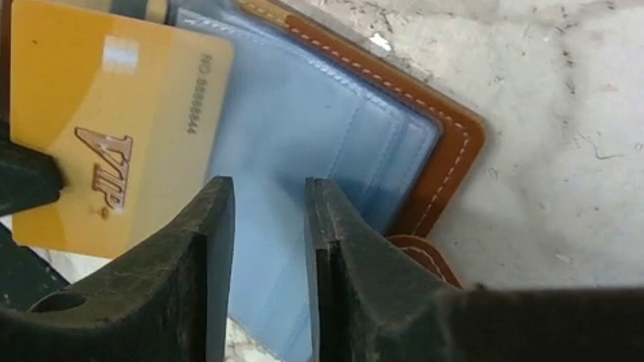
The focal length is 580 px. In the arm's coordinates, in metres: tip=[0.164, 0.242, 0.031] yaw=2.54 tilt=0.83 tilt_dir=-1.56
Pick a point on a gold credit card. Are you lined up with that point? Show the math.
Gold credit card: pixel (120, 78)
Where the gripper would land if it went straight down: (289, 178)
Error right in the picture ≈ -0.039 m
Error up in the picture ≈ 0.027 m
Picture right, in the arm's axes = (cos(yaw), sin(yaw)) = (cos(2.54), sin(2.54)) = (-0.824, 0.566)
Picture up, in the arm's axes = (-sin(yaw), cos(yaw)) = (-0.566, -0.824)
Move = error right × picture right + error up × picture up = -0.039 × (-0.824, 0.566) + 0.027 × (-0.566, -0.824) = (0.017, -0.044) m
Goal = tip + move = (0.164, 0.242) + (0.017, -0.044) = (0.181, 0.198) m
Distance to move = √(0.017² + (-0.044)²) = 0.047 m
Lined up (within 0.02 m)? 0.047 ≥ 0.02, so no
